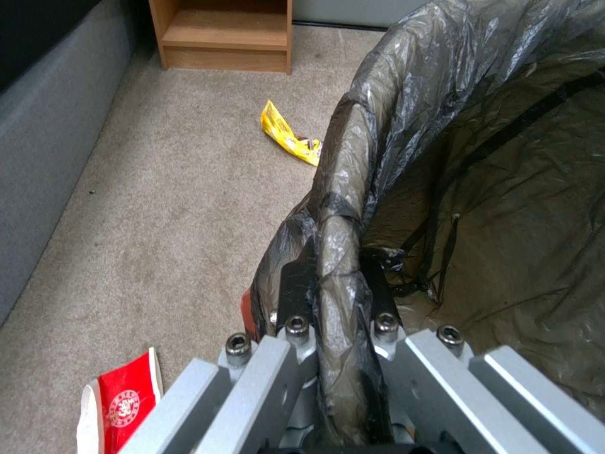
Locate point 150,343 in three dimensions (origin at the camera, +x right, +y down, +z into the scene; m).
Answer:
(-0.223, 0.128, 0.450)

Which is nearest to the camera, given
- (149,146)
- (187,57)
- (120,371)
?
(120,371)

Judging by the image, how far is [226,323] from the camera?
0.473 metres

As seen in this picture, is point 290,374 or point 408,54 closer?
point 290,374

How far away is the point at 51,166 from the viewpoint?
0.529 metres

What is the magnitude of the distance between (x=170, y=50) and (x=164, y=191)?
1.322ft

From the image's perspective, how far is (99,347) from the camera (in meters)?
0.443

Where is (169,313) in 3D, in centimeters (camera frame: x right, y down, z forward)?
(-20.7, 10.0, 47.6)

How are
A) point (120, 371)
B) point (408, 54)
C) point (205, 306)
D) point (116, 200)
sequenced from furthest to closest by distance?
1. point (116, 200)
2. point (205, 306)
3. point (120, 371)
4. point (408, 54)

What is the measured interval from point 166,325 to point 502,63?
18.64 inches

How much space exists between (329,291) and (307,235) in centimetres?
3.8

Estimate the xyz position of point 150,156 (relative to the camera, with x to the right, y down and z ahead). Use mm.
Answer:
(-328, -117, 665)

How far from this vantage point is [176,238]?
0.553 m

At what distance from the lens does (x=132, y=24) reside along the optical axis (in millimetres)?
868

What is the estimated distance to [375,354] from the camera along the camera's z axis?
99mm

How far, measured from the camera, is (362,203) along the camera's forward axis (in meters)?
0.120

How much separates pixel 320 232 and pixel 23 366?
515mm

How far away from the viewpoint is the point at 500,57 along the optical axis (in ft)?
0.466

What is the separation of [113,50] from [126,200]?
1.192 feet

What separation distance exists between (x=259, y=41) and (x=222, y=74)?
0.410 ft

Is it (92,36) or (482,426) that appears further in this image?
(92,36)

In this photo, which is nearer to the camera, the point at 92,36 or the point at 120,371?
the point at 120,371

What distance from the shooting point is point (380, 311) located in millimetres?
111
